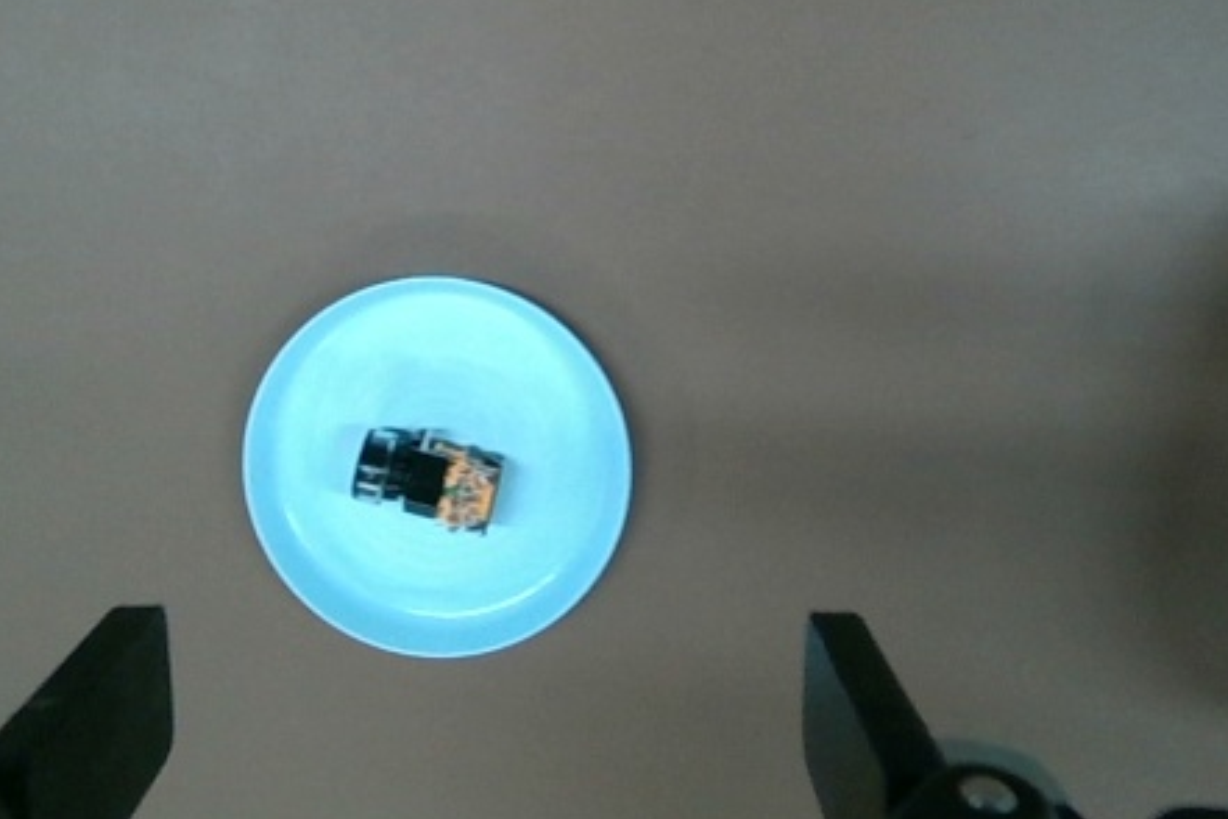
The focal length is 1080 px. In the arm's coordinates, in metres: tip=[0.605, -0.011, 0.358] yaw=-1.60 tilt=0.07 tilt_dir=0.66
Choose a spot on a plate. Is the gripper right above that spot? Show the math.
Plate: at (547, 391)
Going straight down, the gripper lands at: (566, 364)
Offset right in the image ≈ -0.010 m
Offset up in the image ≈ -0.013 m
Image right, in the arm's axes = (cos(yaw), sin(yaw)) = (cos(-1.60), sin(-1.60)) = (-0.029, -1.000)
Image up, in the arm's axes = (-sin(yaw), cos(yaw)) = (1.000, -0.029)
Move = offset right * image right + offset up * image up = -0.010 * (-0.029, -1.000) + (-0.013) * (1.000, -0.029) = (-0.013, 0.010) m
New position = tip + move = (0.605, -0.011) + (-0.013, 0.010) = (0.592, -0.001) m
Distance to move = sqrt((-0.013)^2 + 0.010^2) = 0.016 m
Lined up (within 0.02 m)? 0.016 < 0.02, so yes
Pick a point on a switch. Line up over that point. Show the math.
Switch: at (430, 483)
Going straight down, the gripper lands at: (566, 364)
Offset right in the image ≈ -0.063 m
Offset up in the image ≈ -0.053 m
Image right, in the arm's axes = (cos(yaw), sin(yaw)) = (cos(-1.60), sin(-1.60)) = (-0.029, -1.000)
Image up, in the arm's axes = (-sin(yaw), cos(yaw)) = (1.000, -0.029)
Move = offset right * image right + offset up * image up = -0.063 * (-0.029, -1.000) + (-0.053) * (1.000, -0.029) = (-0.051, 0.065) m
New position = tip + move = (0.605, -0.011) + (-0.051, 0.065) = (0.554, 0.054) m
Distance to move = sqrt((-0.051)^2 + 0.065^2) = 0.083 m
Lined up before moving (within 0.02 m)? 0.083 >= 0.02, so no
